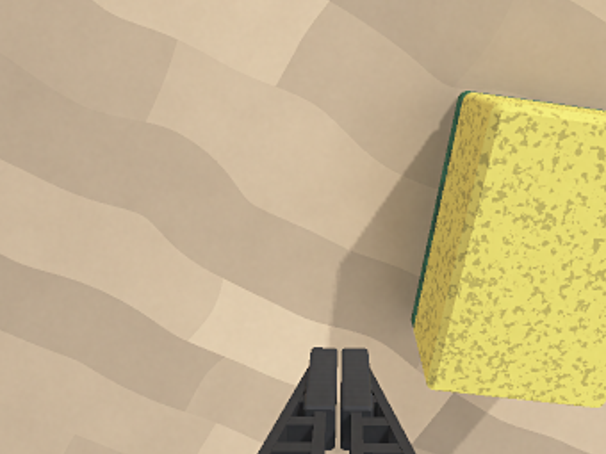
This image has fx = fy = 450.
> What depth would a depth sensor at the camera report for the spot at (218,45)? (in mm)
145 mm
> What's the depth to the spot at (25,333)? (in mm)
192 mm
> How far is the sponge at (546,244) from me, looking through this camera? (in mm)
118 mm
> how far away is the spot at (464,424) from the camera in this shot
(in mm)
191 mm
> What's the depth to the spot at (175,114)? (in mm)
155 mm
